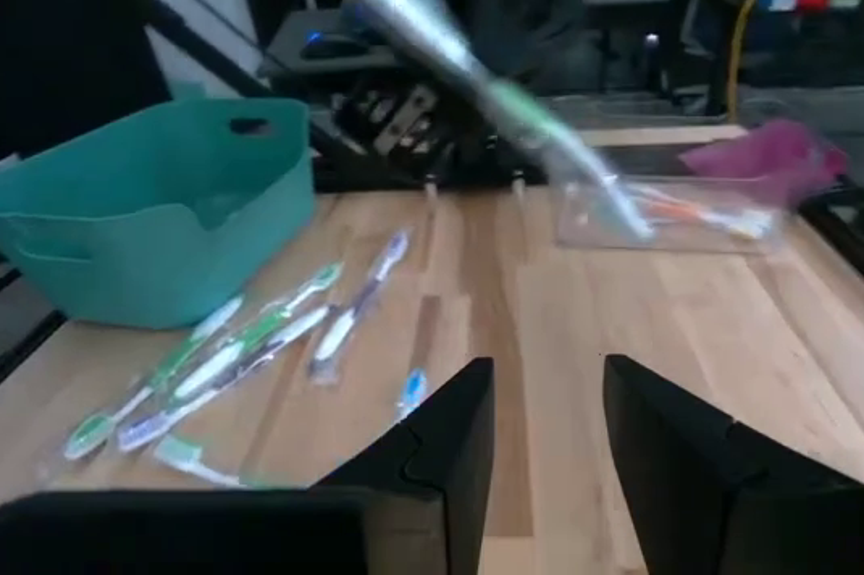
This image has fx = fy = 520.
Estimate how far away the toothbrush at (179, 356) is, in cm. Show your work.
Physical size ~ 17.1 cm
Edges: (64, 456), (243, 301)
Apparent size = sqrt((243 - 64)**2 + (456 - 301)**2) = 237 px
Distance = focal length * physical size / apparent size = 520 * 17.1 / 237 = 37.5 cm
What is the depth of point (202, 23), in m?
0.590
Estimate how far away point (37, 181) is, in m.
0.456
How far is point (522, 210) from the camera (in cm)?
60.0
